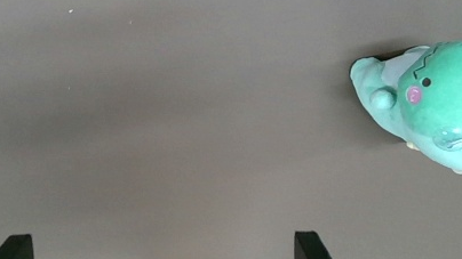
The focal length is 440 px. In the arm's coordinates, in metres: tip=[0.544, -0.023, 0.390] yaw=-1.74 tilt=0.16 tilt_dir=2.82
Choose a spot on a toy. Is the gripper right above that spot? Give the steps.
Toy: pixel (446, 96)
Spot straight below the gripper: (188, 43)
Error right in the picture ≈ 0.232 m
Error up in the picture ≈ -0.019 m
Picture right, in the arm's axes = (cos(yaw), sin(yaw)) = (cos(-1.74), sin(-1.74)) = (-0.168, -0.986)
Picture up, in the arm's axes = (-sin(yaw), cos(yaw)) = (0.986, -0.168)
Move = error right · picture right + error up · picture up = 0.232 · (-0.168, -0.986) + (-0.019) · (0.986, -0.168) = (-0.058, -0.226) m
Target = tip + move = (0.544, -0.023) + (-0.058, -0.226) = (0.486, -0.249) m
Length of the move = √((-0.058)² + (-0.226)²) = 0.233 m
Lined up (within 0.02 m)? 0.233 ≥ 0.02, so no
